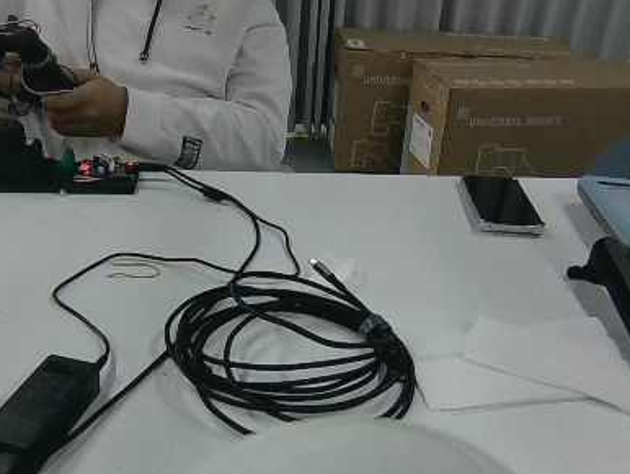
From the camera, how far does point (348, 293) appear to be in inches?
29.35

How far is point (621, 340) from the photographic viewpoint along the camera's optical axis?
73.8cm

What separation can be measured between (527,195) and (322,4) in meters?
2.29

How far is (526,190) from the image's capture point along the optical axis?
1053 mm

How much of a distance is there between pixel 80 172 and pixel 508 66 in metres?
2.10

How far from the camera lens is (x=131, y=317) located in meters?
0.72

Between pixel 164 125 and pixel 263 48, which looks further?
pixel 263 48

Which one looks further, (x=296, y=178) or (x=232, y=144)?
(x=232, y=144)

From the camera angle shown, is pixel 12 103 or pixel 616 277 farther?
pixel 12 103

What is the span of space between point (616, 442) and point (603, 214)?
389mm

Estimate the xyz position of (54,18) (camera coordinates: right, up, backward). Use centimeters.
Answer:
(-42.9, 35.9, -125.9)

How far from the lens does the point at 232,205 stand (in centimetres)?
96.3

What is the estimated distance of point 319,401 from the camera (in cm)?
62.0

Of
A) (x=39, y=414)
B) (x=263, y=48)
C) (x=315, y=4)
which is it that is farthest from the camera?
(x=315, y=4)

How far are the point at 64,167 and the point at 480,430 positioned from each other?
64.7 centimetres

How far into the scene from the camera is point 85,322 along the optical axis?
707 mm

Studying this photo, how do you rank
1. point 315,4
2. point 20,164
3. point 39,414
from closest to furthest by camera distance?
point 39,414
point 20,164
point 315,4

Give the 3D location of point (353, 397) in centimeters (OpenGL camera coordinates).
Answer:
(3.2, -13.4, -62.8)

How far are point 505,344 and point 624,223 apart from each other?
0.940 ft

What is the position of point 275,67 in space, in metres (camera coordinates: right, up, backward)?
(-0.069, 0.290, -1.323)

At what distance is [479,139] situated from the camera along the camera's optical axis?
8.413 feet

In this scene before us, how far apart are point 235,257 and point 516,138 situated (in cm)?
193.7

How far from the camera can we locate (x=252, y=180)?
3.408 ft
